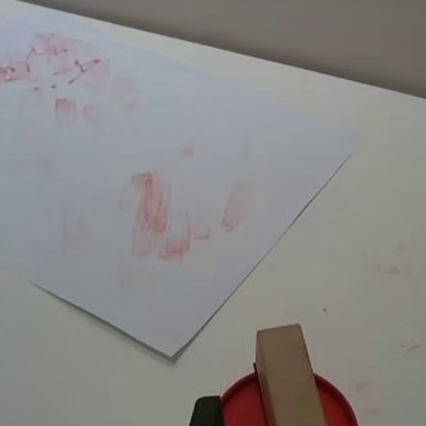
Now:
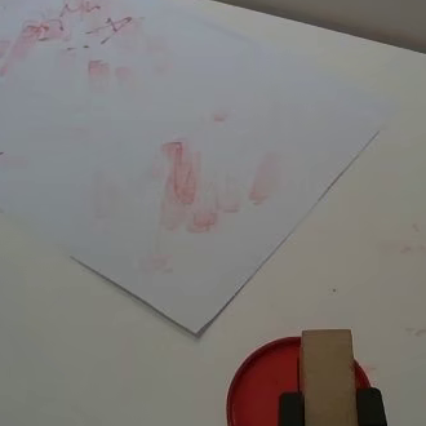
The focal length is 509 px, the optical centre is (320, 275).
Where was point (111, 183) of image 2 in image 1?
[79, 214]
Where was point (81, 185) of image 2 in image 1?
[48, 216]
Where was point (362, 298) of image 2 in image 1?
[343, 319]
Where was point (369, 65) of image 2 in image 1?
[337, 99]
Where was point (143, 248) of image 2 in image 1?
[114, 277]
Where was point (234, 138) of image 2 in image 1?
[206, 168]
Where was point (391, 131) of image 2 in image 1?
[362, 157]
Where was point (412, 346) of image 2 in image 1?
[398, 364]
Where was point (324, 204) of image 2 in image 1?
[300, 228]
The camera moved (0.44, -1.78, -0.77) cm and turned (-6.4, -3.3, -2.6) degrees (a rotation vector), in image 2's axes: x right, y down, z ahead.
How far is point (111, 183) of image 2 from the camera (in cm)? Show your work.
In image 1: (79, 214)
Lens distortion: small
With the camera's turn undone = (79, 214) rotated by (6.4, 3.3, 2.6) degrees = (114, 147)
Disparity in y = 147 - 183 = -36 px
Pixels from centre = 147 - 275 = -128 px
Depth = (focal length * move down - pixels from centre * move ahead) / disparity = (509 * (-1.78) - (-128) * (-0.77)) / (-36) = (-906.02 - 98.56) / (-36) = -1004.58 / (-36) = 27.9 cm
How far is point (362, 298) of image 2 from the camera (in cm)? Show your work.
In image 1: (343, 319)
Lens distortion: small
With the camera's turn undone = (343, 319) rotated by (6.4, 3.3, 2.6) degrees = (372, 264)
Disparity in y = 264 - 298 = -34 px
Pixels from centre = 264 - 275 = -11 px
Depth = (focal length * move down - pixels from centre * move ahead) / disparity = (509 * (-1.78) - (-11) * (-0.77)) / (-34) = (-906.02 - 8.47) / (-34) = -914.49 / (-34) = 26.9 cm
